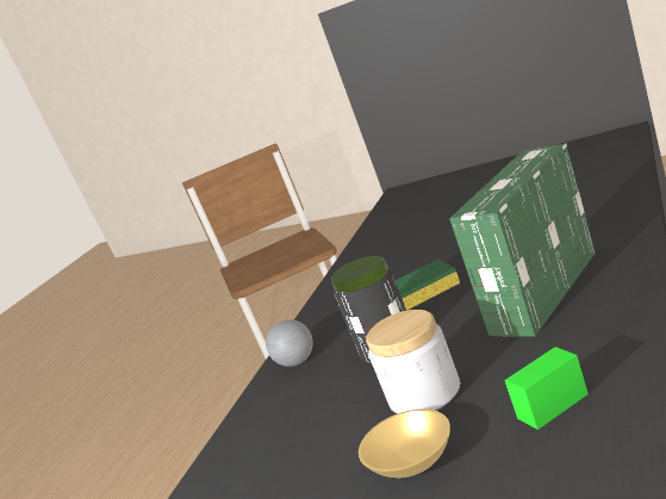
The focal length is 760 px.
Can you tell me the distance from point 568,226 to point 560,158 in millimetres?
91

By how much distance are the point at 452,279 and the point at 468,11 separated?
68.0 centimetres

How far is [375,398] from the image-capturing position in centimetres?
92.1

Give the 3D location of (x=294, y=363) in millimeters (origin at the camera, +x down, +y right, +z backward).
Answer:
(162, -54, -1068)

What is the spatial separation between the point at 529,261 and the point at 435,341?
0.174m

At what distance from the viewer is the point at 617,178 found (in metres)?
1.294

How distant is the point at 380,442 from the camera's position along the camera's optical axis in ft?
2.634

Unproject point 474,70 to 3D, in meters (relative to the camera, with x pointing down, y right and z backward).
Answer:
(-0.376, 0.298, -1.590)

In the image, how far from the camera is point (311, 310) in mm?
1257

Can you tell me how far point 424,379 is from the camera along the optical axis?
82.7cm

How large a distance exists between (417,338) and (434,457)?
137 mm

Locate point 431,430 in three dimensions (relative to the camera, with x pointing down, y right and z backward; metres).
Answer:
(0.192, 0.105, -0.794)

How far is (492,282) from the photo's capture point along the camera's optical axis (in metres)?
0.912

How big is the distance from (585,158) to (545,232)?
56.7 centimetres

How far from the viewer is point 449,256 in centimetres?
124.9

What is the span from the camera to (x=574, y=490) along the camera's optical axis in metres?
0.652

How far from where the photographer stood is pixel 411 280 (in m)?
1.145
